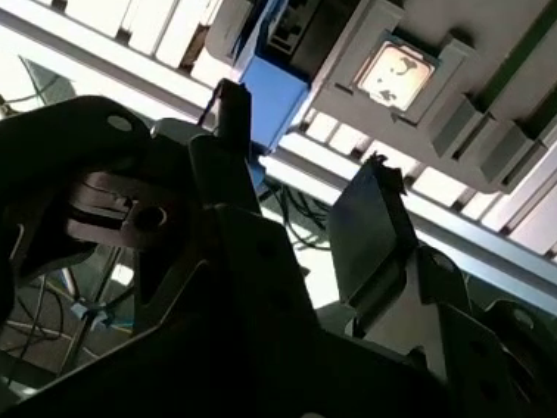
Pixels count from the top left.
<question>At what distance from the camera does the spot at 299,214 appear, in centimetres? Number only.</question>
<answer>137.0</answer>
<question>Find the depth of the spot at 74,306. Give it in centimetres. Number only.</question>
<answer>107.6</answer>
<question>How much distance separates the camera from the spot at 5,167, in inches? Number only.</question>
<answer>3.3</answer>
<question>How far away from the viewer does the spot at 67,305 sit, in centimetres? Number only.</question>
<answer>150.4</answer>
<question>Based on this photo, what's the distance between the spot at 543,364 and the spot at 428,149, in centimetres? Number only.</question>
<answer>25.4</answer>
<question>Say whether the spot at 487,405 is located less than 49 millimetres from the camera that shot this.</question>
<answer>no</answer>
